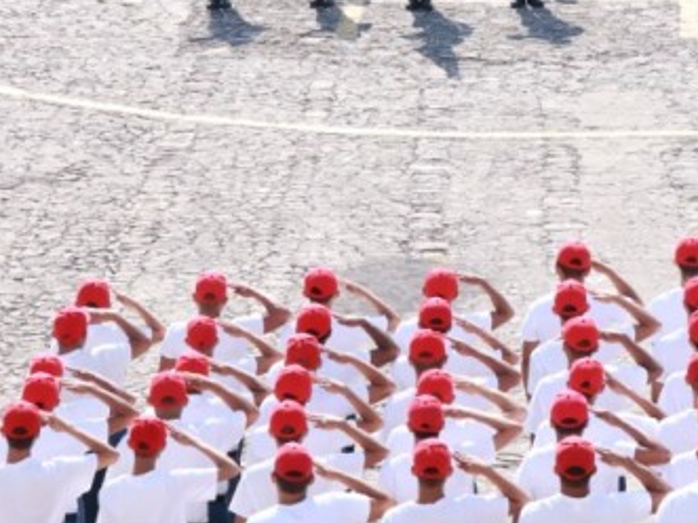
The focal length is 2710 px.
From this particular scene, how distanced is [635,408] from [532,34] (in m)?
10.7

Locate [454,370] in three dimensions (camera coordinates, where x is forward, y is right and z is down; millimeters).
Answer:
(12006, 466, 480)

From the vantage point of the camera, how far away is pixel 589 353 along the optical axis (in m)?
11.3

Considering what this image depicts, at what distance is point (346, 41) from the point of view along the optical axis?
21474mm

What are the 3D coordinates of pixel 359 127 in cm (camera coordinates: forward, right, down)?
(1895, 7, -94)

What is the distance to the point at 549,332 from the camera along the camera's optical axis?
12.2 m

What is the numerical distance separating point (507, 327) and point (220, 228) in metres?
2.32

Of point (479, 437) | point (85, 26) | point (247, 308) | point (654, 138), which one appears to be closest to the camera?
point (479, 437)

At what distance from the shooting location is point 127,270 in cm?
1593

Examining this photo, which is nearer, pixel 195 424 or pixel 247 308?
pixel 195 424

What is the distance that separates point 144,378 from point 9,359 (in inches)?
32.9

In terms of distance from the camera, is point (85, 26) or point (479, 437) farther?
point (85, 26)

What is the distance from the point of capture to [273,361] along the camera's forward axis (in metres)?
11.9

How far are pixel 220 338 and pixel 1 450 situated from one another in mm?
1545

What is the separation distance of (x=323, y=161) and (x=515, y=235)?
6.84 feet

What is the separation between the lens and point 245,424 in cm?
1116

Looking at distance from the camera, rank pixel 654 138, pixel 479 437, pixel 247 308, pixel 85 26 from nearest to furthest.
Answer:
pixel 479 437
pixel 247 308
pixel 654 138
pixel 85 26

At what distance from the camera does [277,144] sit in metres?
18.6

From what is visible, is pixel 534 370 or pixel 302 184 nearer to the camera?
pixel 534 370

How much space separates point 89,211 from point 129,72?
12.0 feet

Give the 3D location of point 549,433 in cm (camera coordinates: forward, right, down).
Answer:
(1058, 78, 67)

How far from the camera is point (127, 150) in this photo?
60.6ft

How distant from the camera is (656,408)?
36.7 ft
